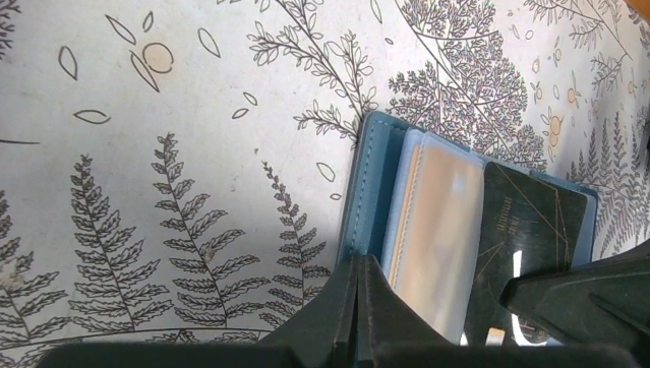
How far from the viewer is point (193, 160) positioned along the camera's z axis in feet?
0.395

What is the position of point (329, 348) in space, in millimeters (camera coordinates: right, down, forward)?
(1, 27, 72)

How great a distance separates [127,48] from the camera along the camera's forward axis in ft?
0.362

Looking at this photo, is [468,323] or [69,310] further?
[468,323]

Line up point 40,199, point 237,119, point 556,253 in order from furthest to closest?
point 556,253
point 237,119
point 40,199

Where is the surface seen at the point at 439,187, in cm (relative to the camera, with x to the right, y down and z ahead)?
(4.3, 0.1, 16.1)

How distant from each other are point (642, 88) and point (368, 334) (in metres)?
0.325

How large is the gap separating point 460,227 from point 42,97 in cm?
13.8

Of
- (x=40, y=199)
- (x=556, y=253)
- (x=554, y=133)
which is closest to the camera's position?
(x=40, y=199)

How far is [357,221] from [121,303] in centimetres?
7.5

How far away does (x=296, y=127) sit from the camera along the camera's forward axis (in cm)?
13.8

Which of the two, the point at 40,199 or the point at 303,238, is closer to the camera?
the point at 40,199

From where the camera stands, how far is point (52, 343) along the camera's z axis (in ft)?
0.341

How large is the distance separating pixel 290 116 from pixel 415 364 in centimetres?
11.2

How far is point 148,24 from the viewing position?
0.113 meters

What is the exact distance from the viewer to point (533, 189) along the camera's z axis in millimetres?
187

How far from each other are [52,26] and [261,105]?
51 mm

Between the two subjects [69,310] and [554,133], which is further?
[554,133]

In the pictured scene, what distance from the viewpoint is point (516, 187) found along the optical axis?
0.602 ft

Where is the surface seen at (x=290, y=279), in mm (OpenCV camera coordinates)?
(-11, 30, 139)

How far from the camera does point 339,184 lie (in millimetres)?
148

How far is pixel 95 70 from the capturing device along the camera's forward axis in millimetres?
107

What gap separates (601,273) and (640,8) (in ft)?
0.677
